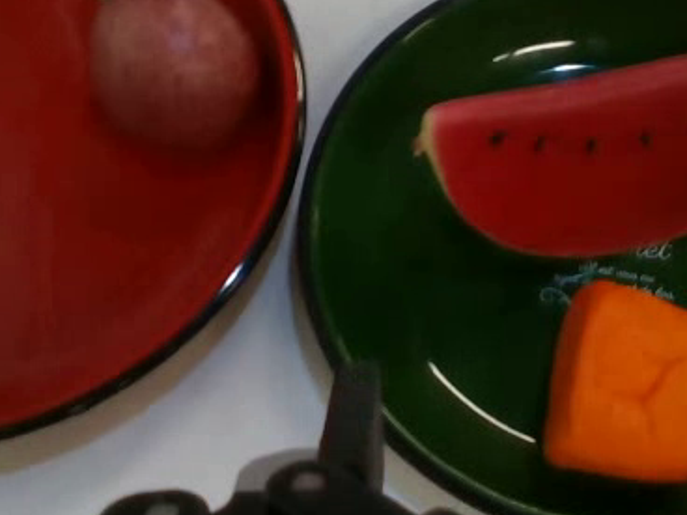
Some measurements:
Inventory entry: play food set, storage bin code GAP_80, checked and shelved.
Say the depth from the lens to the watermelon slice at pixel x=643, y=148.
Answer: The watermelon slice at pixel x=643, y=148 appears at a camera distance of 0.373 m.
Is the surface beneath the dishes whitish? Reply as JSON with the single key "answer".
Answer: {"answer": "yes"}
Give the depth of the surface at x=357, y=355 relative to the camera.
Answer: Relative to the camera, the surface at x=357, y=355 sits at a depth of 0.385 m.
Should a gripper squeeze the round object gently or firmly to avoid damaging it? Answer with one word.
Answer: Gently
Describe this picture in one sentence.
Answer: Seen from above, a red dish holding a round pinkish object sits beside a green dish holding a watermelon slice and a blocky orange item, with a dark gripper at the bottom edge.
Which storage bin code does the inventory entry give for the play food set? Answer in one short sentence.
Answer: The storage bin code is GAP_80.
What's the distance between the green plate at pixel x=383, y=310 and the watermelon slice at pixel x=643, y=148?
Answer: The Euclidean distance from the green plate at pixel x=383, y=310 to the watermelon slice at pixel x=643, y=148 measures 0.110 m.
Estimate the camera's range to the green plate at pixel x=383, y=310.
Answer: The camera sees the green plate at pixel x=383, y=310 at a depth of 0.411 m.
